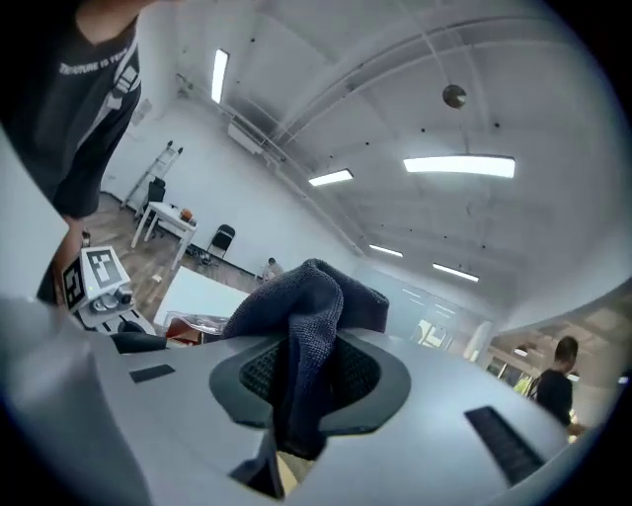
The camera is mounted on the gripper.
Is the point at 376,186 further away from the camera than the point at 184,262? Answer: yes
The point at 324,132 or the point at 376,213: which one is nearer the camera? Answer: the point at 324,132
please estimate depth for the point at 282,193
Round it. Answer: about 4.1 meters
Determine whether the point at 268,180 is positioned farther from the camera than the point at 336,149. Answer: yes
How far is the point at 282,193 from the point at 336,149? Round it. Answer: about 1.9 meters
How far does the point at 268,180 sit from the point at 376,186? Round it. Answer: about 2.9 meters
